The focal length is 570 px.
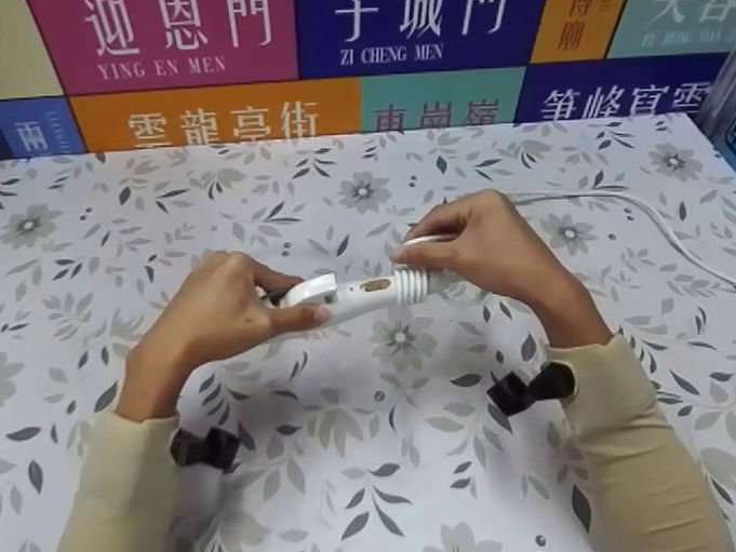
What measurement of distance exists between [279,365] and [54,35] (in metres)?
0.49

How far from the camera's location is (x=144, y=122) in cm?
76.6

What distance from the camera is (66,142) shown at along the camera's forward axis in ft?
2.53

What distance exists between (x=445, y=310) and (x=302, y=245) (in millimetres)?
187

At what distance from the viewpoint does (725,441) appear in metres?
0.55

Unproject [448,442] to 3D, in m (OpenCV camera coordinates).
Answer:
(0.073, 0.151, 0.533)

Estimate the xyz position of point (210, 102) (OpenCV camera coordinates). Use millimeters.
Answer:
(-217, -238, 761)

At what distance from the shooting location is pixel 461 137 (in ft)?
2.71

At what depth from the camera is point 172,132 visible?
78.1cm

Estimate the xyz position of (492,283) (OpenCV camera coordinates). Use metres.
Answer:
(0.091, 0.005, 0.429)

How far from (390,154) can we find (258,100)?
0.648ft

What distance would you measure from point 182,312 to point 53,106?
51.1 cm

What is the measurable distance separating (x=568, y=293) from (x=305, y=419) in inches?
10.45

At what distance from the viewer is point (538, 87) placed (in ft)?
2.73

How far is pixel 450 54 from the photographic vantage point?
761mm

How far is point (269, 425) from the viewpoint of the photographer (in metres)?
0.53

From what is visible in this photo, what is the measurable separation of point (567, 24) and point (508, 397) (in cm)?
53.9

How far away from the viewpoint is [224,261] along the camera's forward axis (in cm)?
41.7
